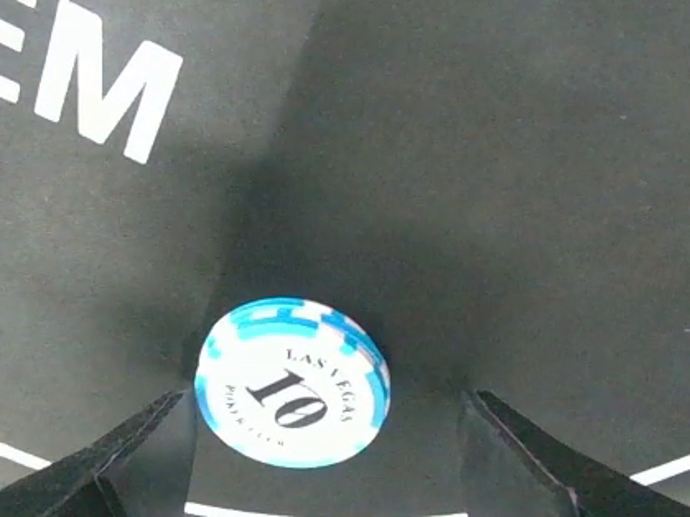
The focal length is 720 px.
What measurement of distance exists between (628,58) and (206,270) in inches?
3.35

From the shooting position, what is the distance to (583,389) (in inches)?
5.97

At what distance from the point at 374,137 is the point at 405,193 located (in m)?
0.012

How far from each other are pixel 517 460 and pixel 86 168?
0.303 feet

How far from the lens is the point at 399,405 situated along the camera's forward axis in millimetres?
158

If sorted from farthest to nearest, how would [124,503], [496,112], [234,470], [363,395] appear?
[234,470], [363,395], [496,112], [124,503]

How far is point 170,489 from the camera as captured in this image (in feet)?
0.423

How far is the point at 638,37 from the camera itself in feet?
0.374

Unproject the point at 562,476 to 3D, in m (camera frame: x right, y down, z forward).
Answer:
(0.028, 0.028, 0.091)

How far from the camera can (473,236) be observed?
5.30 inches

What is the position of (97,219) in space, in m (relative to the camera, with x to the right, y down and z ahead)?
(-0.048, -0.007, 0.140)

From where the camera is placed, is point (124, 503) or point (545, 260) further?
point (545, 260)

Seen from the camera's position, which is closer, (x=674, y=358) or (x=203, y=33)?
(x=203, y=33)

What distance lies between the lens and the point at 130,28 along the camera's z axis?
0.120 meters

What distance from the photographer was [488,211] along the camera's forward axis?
0.132 m

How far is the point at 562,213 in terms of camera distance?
131mm

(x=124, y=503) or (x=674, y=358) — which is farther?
(x=674, y=358)

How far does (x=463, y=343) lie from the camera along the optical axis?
0.148m

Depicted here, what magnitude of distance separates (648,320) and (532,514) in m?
0.067

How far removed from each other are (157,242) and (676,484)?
12.9 cm

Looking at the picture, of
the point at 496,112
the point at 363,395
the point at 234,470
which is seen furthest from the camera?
the point at 234,470

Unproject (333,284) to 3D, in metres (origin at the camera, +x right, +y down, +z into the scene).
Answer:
(-0.002, 0.005, 0.143)
